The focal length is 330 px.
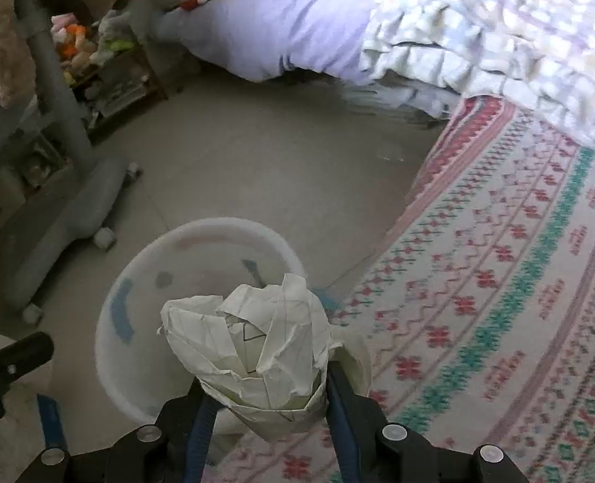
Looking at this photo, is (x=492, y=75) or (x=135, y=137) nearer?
(x=492, y=75)

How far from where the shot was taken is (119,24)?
105.4 cm

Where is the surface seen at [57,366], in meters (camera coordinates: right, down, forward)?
(-0.560, 0.276, 0.584)

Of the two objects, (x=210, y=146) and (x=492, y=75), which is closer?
(x=492, y=75)

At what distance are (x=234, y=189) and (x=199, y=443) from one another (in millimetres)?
773

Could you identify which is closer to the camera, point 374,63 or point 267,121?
point 374,63

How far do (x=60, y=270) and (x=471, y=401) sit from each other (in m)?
1.015

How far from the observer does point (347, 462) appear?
7.0 centimetres

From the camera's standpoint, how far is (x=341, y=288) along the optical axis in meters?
0.575

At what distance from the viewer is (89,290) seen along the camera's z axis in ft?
2.327

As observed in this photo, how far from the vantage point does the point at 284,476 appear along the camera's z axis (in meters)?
0.147

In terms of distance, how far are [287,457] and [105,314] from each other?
7.84 inches

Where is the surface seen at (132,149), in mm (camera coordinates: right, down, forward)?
(-621, -374, 1136)

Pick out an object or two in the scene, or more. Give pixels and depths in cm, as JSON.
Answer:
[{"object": "bed", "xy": [376, 16], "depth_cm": 41.3}, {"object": "crumpled paper ball", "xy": [257, 348], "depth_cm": 10.2}, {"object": "patterned rug", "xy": [510, 339], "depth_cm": 16.9}]

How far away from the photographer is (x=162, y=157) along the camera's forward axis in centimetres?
101.9

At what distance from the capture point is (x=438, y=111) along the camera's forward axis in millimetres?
475

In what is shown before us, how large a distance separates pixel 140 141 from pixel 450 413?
4.332ft

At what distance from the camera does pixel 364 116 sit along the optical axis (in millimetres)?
910
